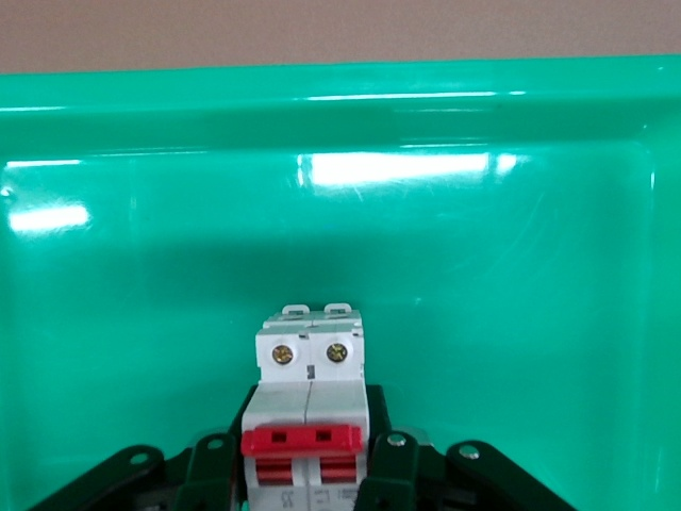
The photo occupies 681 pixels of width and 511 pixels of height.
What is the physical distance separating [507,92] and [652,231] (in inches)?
3.51

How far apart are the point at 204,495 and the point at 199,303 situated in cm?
9.8

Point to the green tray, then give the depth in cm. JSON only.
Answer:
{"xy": [427, 105], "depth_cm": 14.2}

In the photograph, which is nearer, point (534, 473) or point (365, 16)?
point (365, 16)

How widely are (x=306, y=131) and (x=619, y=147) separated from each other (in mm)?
125

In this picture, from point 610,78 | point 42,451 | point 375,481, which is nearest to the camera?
point 375,481

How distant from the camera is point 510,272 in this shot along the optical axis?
174 mm

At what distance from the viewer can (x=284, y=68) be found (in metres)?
0.132

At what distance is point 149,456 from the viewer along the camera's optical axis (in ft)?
0.358

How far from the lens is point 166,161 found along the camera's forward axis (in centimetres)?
16.9

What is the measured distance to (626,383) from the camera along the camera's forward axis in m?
0.177

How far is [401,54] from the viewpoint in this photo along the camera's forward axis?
0.164 metres

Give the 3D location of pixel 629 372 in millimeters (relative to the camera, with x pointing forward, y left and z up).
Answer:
(176, -124, -50)

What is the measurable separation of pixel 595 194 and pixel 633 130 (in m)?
0.027

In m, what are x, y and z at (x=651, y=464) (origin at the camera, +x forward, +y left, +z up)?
(0.174, -0.131, -0.088)

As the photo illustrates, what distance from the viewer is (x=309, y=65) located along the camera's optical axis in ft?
0.436

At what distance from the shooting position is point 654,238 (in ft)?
0.545

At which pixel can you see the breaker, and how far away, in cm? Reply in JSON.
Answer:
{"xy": [311, 393], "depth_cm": 13.1}

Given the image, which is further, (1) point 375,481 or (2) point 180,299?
(2) point 180,299
